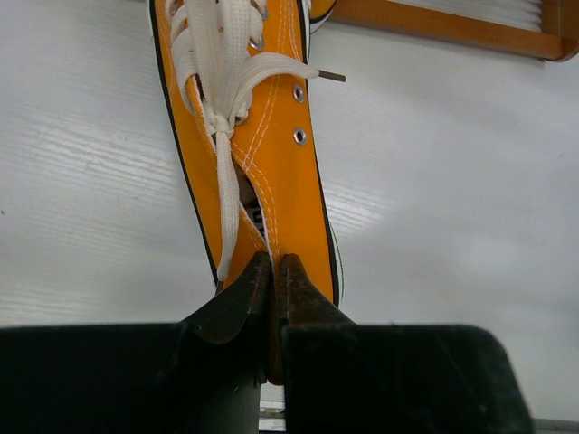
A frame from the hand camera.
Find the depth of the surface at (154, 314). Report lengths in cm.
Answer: 25.5 cm
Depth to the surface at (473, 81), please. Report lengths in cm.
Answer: 35.1 cm
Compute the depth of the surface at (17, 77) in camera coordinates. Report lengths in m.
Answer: 0.229 m
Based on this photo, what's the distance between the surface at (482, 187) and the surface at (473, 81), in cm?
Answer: 10.6 cm
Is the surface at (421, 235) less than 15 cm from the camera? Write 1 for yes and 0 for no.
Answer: 0
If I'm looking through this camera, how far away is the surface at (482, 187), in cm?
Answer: 35.5 cm
